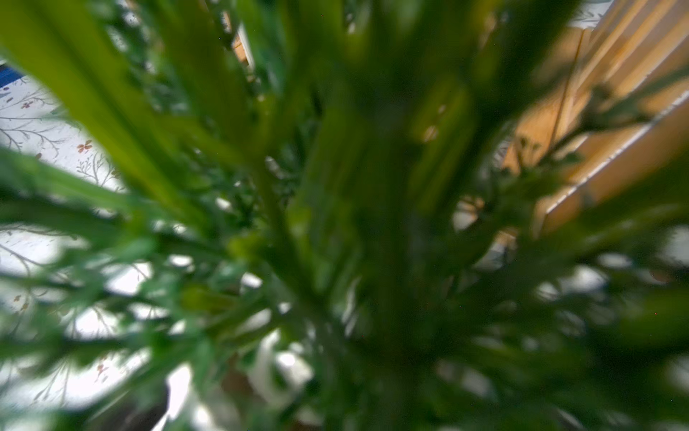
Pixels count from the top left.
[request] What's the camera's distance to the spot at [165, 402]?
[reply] 6.7 centimetres
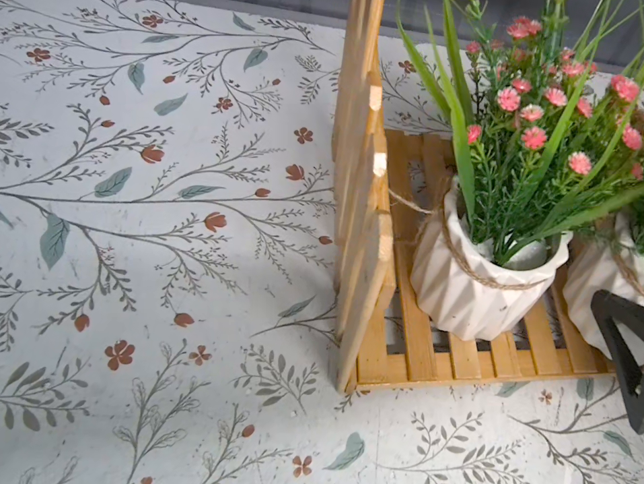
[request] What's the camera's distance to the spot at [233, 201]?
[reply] 37.3 centimetres
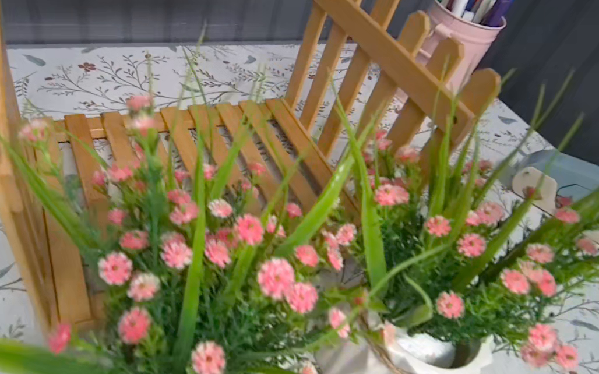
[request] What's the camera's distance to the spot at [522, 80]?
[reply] 76.6 centimetres
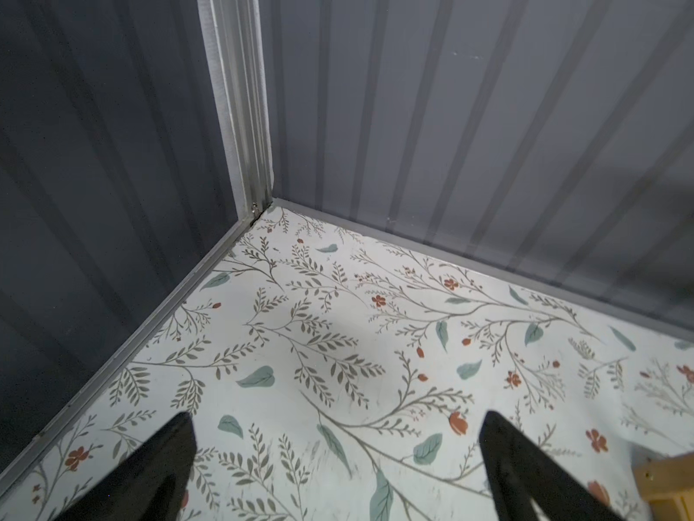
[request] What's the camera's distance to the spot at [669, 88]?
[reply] 24.6 centimetres
